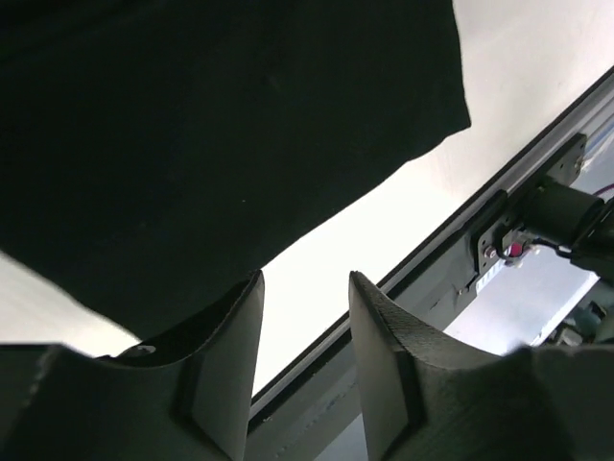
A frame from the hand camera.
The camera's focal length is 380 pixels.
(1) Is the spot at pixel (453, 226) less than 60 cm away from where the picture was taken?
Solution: yep
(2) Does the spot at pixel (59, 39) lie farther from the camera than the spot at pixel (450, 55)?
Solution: nope
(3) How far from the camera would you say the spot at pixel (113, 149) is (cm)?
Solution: 15.3
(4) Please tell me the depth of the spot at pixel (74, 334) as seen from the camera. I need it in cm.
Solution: 19.1
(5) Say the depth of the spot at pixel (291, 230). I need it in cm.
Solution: 23.5
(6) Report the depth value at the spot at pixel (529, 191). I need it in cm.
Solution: 40.2
